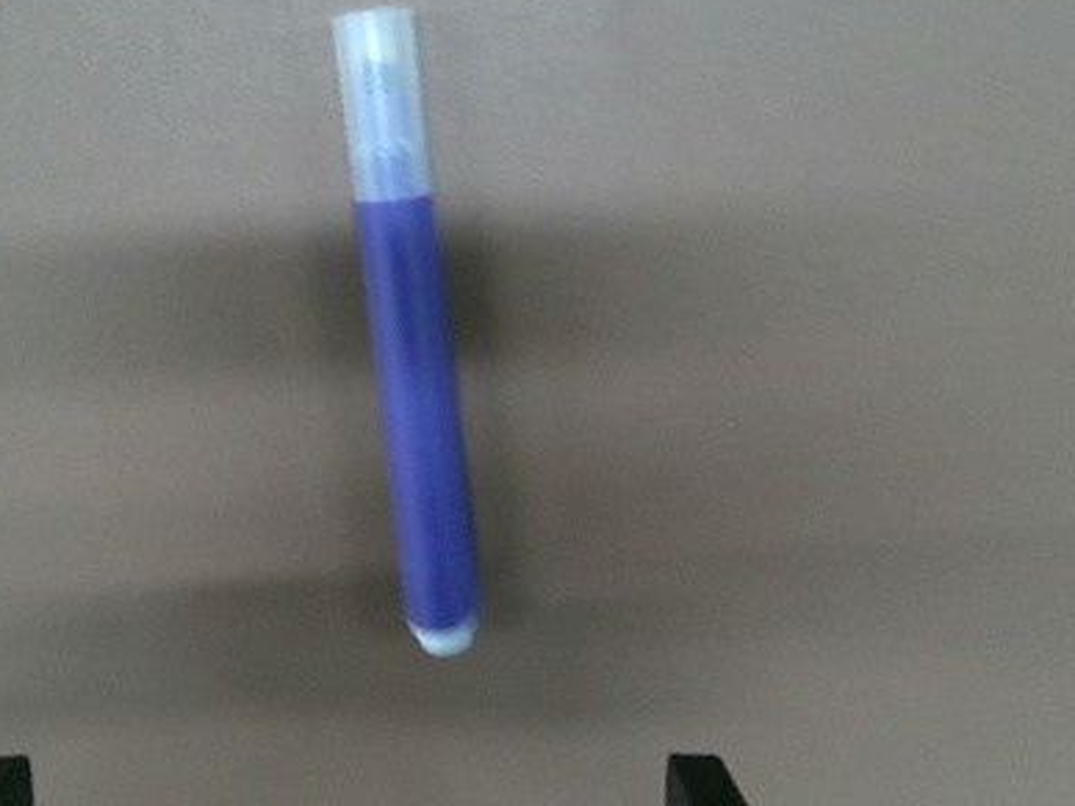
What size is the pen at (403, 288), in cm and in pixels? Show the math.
Physical size: about 13.4 cm
Edges: (371, 9), (447, 655)
Size in the image = sqrt((447 - 371)^2 + (655 - 9)^2) = 650 px
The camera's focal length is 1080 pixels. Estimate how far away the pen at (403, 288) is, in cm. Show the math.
Distance from the camera = focal length * physical size / size in the image = 1080 * 13.4 / 650 = 22.3 cm
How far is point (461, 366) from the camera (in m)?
0.224
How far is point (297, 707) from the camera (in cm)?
24.5
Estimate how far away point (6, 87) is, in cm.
20.9
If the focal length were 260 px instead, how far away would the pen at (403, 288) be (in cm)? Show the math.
Distance from the camera = focal length * physical size / size in the image = 260 * 13.4 / 650 = 5.4 cm
